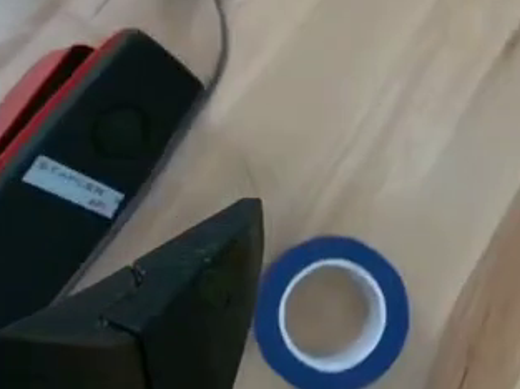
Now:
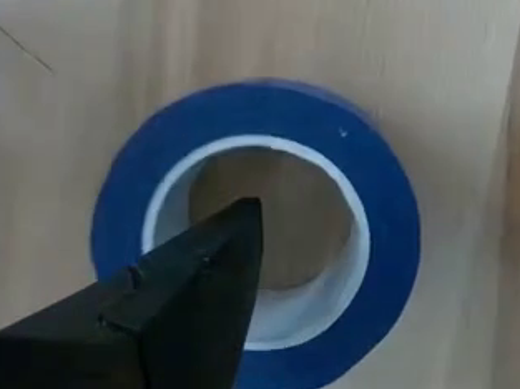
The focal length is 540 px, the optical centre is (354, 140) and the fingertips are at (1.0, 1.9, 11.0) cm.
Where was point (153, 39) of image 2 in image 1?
[310, 205]
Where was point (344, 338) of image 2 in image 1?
[362, 371]
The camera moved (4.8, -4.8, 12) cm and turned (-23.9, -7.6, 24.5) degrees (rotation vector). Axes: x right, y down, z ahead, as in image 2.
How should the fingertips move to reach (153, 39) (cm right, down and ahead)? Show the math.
Same point in image 1: (310, 205)
Lens distortion: small
Without the rotation = (310, 205) rotated by (23.9, 7.6, -24.5) degrees = (363, -21)
Shift in x = 363 − 153 = 210 px
Pixels from centre = 363 − 354 = 9 px
Depth = (focal length × move right − pixels from centre × move ahead) ÷ shift = (540 × 4.8 − 9 × 12) ÷ 210 = (2592 − 108) ÷ 210 = 2484 ÷ 210 = 11.8 cm
Right of the camera = (x − centre x) × depth ÷ focal length = (153 − 354) × 11.8 ÷ 540 = -4.4 cm
Down from the camera = (y − centre y) × depth ÷ focal length = (39 − 140) × 11.8 ÷ 540 = -2.2 cm
Offset = (right, down, depth) − fingertips = (-4.4, -2.2, 11.8) − (1.0, 1.9, 11.0) = (-5.4, -4.1, 0.8) cm
Would the fingertips close on that exact spot? no
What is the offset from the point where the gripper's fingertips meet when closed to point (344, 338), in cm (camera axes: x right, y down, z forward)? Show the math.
Same point in image 1: (362, 371)
Lens distortion: small
Without the rotation = (362, 371) rotated by (23.9, 7.6, -24.5) degrees = (474, 104)
Shift in y = 104 − 338 = -234 px
Pixels from centre = 104 − 140 = -36 px
Depth = (focal length × move down − pixels from centre × move ahead) ÷ shift = (540 × (-4.8) − (-36) × 12) ÷ (-234) = (-2592 − (-432)) ÷ (-234) = -2160 ÷ (-234) = 9.2 cm
Right of the camera = (x − centre x) × depth ÷ focal length = (344 − 354) × 9.2 ÷ 540 = -0.2 cm
Down from the camera = (y − centre y) × depth ÷ focal length = (338 − 140) × 9.2 ÷ 540 = 3.4 cm
Offset = (right, down, depth) − fingertips = (-0.2, 3.4, 9.2) − (1.0, 1.9, 11.0) = (-1.2, 1.5, -1.8) cm
Would the fingertips close on that exact spot? yes
